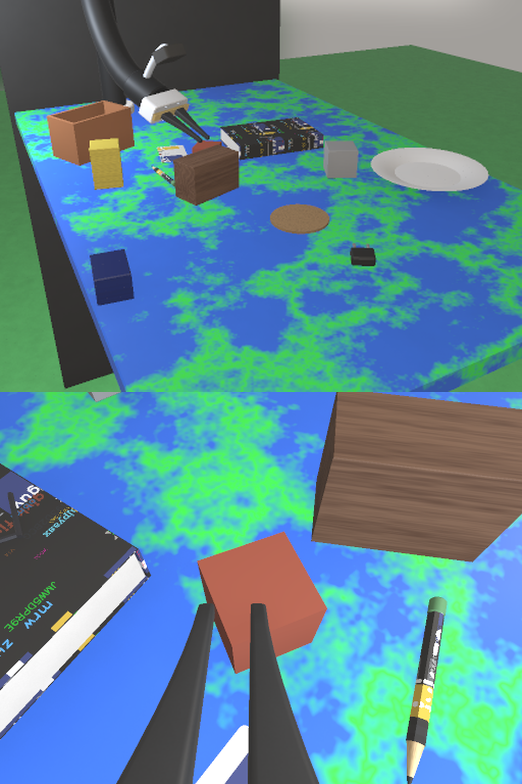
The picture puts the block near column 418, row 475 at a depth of 17 cm.
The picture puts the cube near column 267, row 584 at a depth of 16 cm.
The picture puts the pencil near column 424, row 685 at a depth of 18 cm.
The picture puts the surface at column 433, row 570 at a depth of 22 cm.
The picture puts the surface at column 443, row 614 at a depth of 20 cm.
